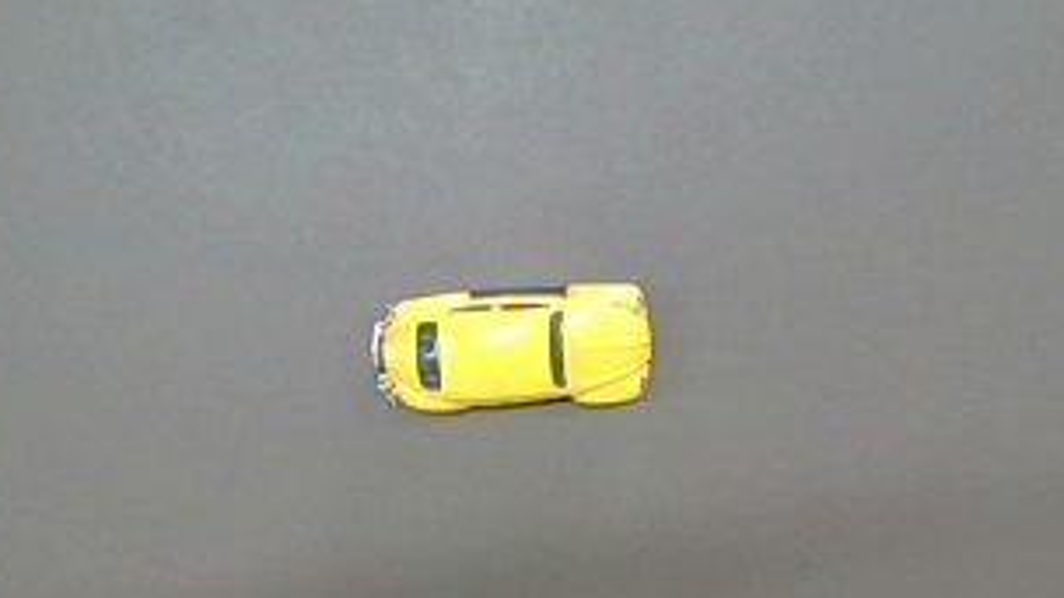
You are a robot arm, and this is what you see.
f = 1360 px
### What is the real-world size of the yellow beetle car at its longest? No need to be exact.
4 inches

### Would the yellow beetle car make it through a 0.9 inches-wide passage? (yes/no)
no

